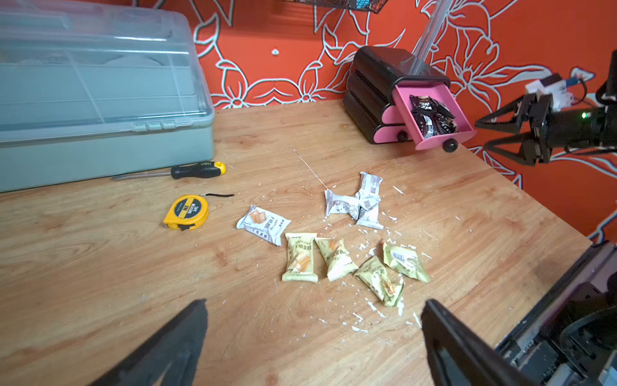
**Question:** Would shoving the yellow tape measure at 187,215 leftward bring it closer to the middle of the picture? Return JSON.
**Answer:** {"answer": "no"}

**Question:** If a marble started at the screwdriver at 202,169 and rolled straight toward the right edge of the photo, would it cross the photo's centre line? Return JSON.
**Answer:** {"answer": "yes"}

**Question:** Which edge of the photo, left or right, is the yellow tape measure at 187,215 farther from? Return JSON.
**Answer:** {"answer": "right"}

